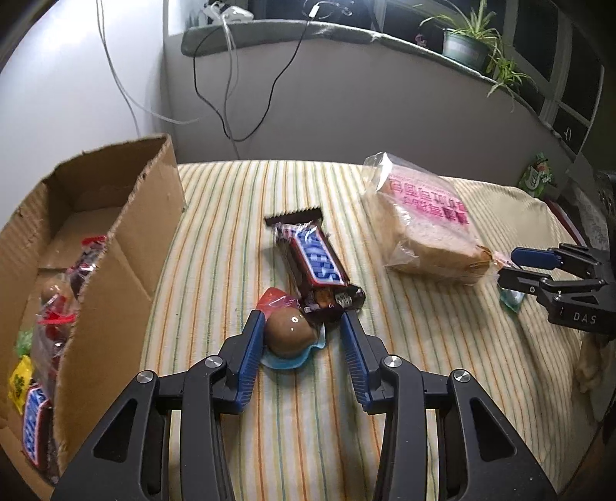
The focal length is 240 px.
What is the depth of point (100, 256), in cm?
6.8
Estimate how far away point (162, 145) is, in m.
0.139
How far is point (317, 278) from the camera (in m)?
0.123
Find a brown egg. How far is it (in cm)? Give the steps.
Location: (287, 333)
Edges: (271, 313), (301, 351)
Size in pixels = sqrt((301 - 271)^2 + (351 - 313)^2) = 48 px
True size: about 2.3 cm
Depth = focal length * true size / size in pixels = 240 * 2.3 / 48 = 11.5 cm
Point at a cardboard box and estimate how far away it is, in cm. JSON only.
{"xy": [120, 192], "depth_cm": 16.4}
